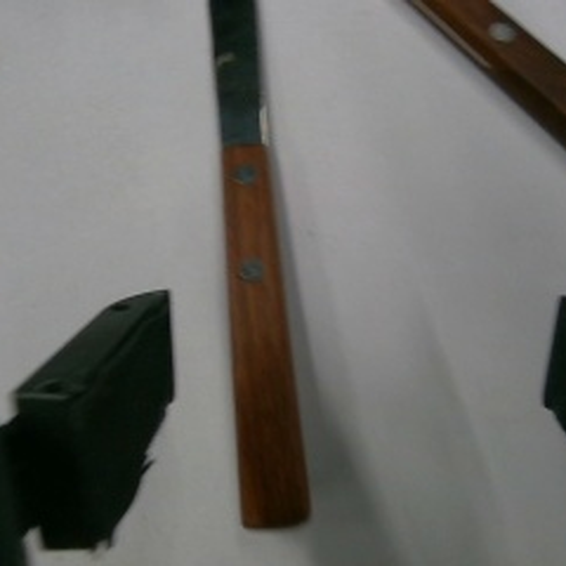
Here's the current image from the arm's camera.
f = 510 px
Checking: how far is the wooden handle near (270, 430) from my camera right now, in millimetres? 129 millimetres
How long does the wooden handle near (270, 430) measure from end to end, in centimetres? 10.0 centimetres
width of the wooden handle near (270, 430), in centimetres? 1.4 centimetres
